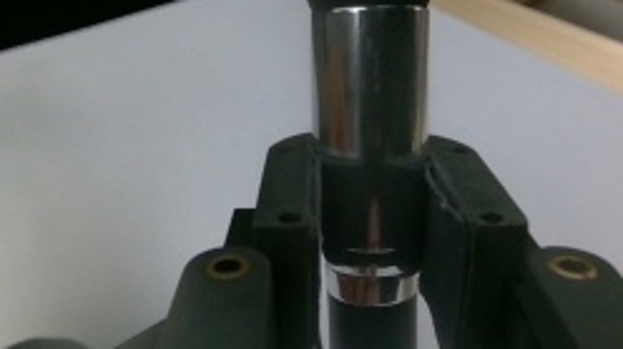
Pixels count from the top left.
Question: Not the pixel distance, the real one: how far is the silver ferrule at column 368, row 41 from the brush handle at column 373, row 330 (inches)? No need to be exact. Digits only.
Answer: 2

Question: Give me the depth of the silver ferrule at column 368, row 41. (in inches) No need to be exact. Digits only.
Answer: 3

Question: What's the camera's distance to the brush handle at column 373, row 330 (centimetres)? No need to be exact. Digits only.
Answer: 9

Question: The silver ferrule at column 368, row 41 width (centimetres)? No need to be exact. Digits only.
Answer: 2

